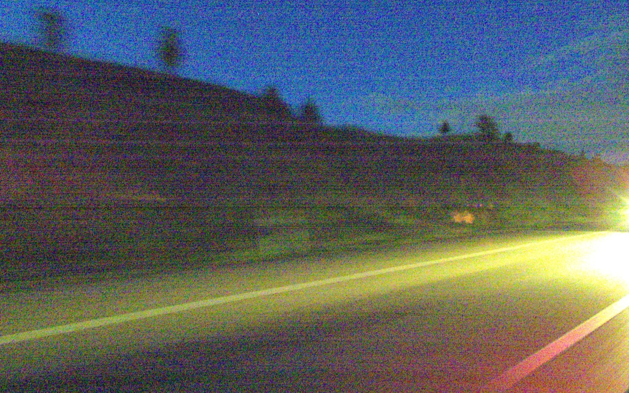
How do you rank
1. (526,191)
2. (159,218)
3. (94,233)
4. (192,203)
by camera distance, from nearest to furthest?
1. (94,233)
2. (159,218)
3. (192,203)
4. (526,191)

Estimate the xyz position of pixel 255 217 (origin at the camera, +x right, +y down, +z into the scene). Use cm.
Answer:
(-225, 77, 1520)

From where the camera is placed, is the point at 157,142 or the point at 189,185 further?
the point at 157,142

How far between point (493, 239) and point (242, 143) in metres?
12.8

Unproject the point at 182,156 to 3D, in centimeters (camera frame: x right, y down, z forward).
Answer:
(-574, -167, 1745)

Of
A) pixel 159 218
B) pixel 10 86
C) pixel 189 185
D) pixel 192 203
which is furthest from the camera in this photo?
pixel 10 86

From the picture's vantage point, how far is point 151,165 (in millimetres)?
15504

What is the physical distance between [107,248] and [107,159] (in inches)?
193

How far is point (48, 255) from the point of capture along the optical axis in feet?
32.4

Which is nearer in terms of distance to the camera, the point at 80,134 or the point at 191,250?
the point at 191,250

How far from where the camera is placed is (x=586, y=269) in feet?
28.0

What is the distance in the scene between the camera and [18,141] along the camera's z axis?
13708 millimetres

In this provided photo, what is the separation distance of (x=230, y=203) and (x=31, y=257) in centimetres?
683

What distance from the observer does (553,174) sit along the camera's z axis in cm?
4721

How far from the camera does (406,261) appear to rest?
9.45 metres

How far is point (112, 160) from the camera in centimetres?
1487

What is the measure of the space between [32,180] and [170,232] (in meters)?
4.25

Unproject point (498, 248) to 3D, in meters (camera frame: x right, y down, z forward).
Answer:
(5.35, 1.47, 11.76)

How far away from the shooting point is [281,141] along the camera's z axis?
76.1ft

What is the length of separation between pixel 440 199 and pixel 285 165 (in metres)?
10.0

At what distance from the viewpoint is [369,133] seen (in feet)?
99.1

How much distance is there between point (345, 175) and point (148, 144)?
10191 mm

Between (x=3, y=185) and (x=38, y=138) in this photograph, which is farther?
(x=38, y=138)
